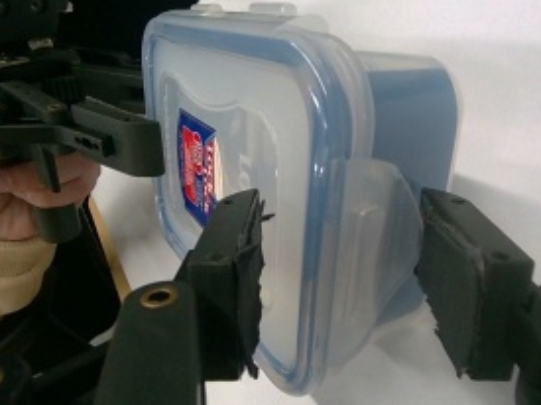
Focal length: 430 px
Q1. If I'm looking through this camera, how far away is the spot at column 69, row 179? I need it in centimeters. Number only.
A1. 24.8

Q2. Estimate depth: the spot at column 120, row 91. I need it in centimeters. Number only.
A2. 22.9

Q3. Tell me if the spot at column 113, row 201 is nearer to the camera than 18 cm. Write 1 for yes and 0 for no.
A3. 0

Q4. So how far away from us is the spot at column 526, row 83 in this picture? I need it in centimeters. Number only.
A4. 14.2

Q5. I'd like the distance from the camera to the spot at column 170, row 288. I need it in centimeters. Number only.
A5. 6.9

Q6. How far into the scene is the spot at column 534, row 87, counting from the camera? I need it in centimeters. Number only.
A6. 13.9

